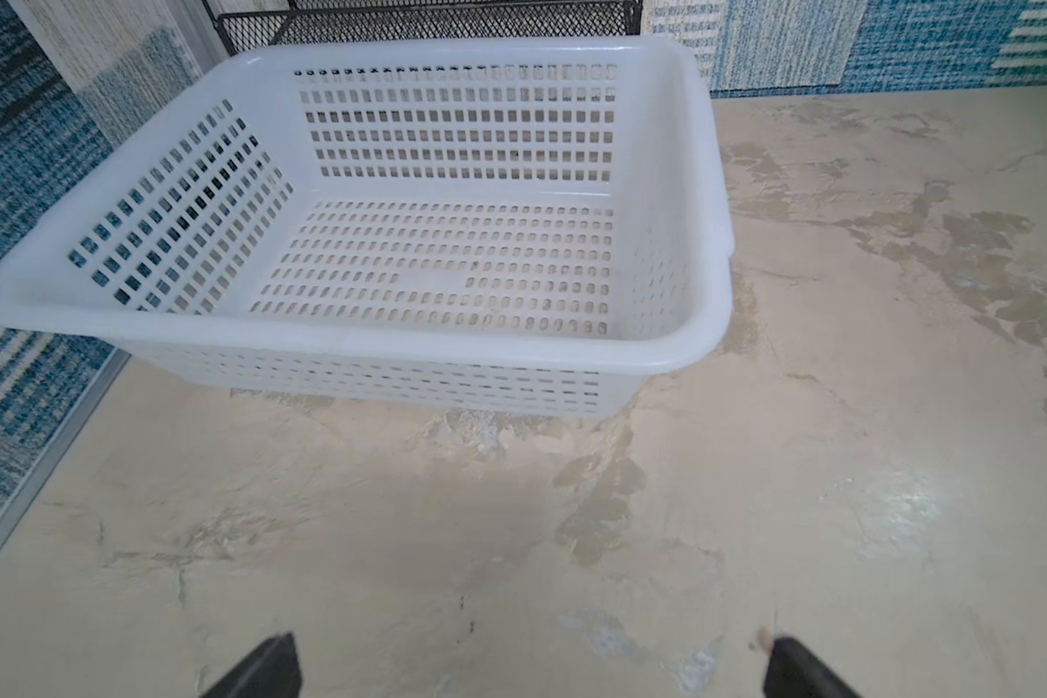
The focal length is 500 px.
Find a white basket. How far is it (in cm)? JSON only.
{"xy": [439, 222], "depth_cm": 39.7}
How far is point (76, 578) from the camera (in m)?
0.253
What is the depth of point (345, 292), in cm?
35.6
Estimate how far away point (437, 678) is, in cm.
21.5
